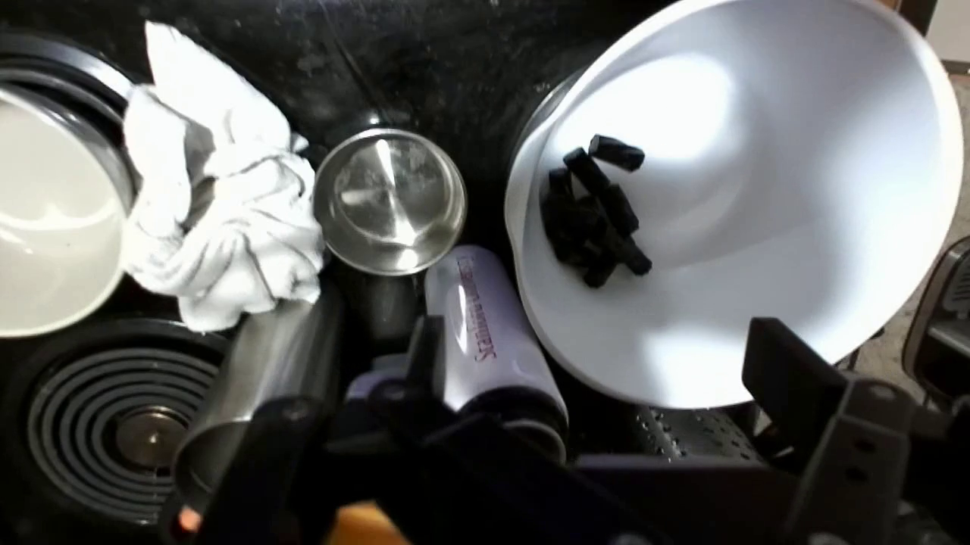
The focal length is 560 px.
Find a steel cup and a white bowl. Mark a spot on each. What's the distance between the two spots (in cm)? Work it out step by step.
Steel cup: at (391, 201), depth ≈ 42.4 cm
White bowl: at (728, 227), depth ≈ 45.4 cm
Difference across the image ≈ 27.1 cm
Depth difference = 45.4 - 42.4 = 3.0 cm
Straight-line distance = √(difference across the image² + depth difference²) = √(27.1² + 3.0²) = 27.3 cm
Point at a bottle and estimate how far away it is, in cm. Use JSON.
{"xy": [492, 326], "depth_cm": 33.4}
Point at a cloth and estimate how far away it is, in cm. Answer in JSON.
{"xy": [227, 204], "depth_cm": 34.2}
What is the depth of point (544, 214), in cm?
42.3
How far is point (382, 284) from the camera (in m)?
0.457
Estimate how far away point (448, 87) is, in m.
0.396
